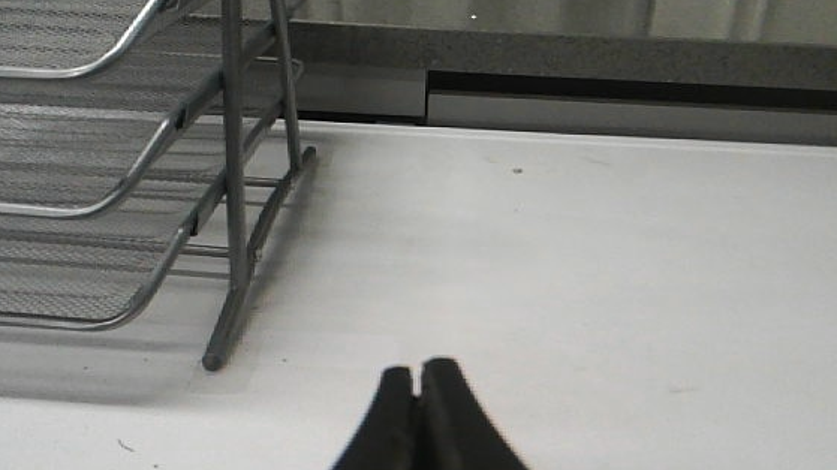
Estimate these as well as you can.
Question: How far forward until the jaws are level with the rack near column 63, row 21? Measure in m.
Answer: Roughly 0.284 metres ahead of the tips.

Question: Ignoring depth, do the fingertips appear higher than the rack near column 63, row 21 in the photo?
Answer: No.

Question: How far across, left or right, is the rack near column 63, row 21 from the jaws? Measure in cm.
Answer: Just about 18.0 centimetres left.

